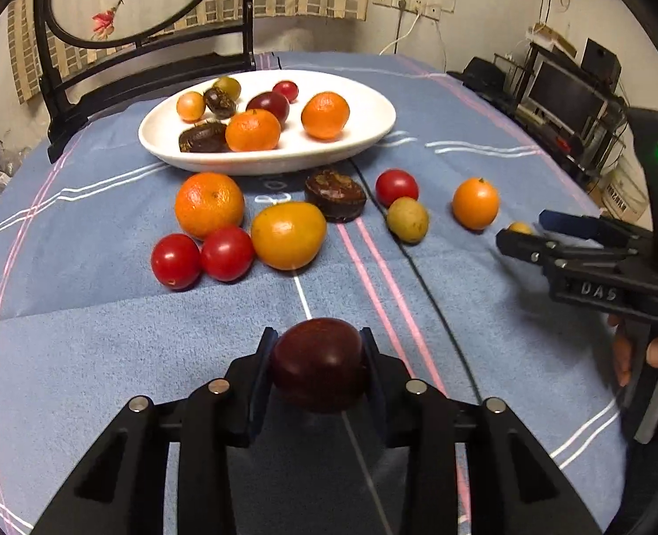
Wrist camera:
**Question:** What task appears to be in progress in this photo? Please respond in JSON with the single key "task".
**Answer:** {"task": "picking up fruit from the table, possibly to place it on the plate"}

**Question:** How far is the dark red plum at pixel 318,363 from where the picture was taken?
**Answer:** 8.7 cm

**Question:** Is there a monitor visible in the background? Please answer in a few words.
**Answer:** Yes, at the upper right.

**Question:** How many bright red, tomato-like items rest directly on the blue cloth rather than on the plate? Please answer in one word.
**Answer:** Three

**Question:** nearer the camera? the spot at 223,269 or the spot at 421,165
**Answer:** the spot at 223,269

